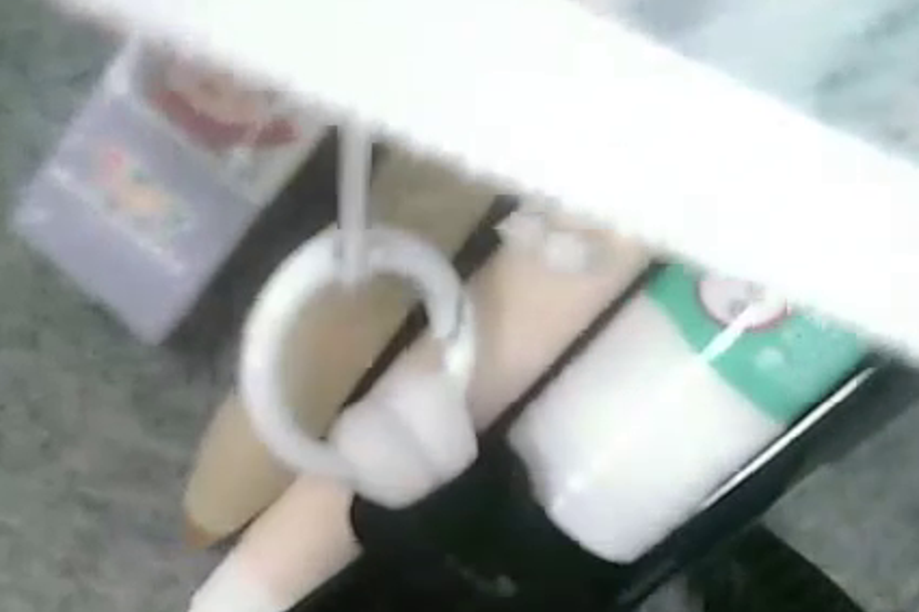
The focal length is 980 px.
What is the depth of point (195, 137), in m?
0.079
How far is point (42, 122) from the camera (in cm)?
9.2
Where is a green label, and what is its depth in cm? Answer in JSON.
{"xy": [788, 360], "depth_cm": 9.2}
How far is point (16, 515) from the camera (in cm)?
11.4
